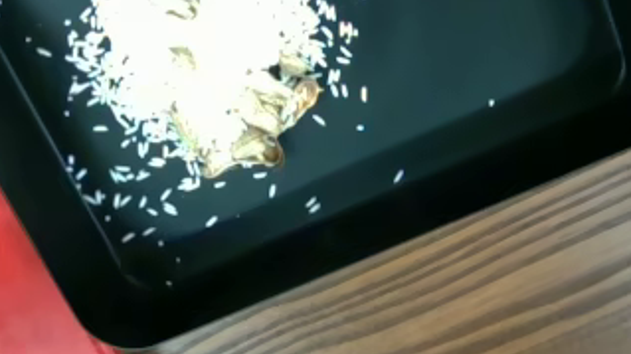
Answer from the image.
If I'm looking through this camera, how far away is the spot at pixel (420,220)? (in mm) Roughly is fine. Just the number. 272
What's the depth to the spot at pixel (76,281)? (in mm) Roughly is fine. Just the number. 274
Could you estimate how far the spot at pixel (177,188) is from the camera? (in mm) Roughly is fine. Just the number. 290
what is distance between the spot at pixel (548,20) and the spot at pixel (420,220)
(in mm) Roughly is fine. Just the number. 102
